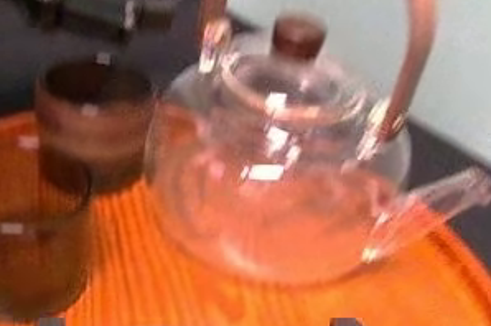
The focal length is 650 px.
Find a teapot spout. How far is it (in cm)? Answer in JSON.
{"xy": [429, 206], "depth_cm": 30.7}
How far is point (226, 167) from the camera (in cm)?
31.7
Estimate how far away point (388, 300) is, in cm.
33.9
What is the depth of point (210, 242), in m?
0.33
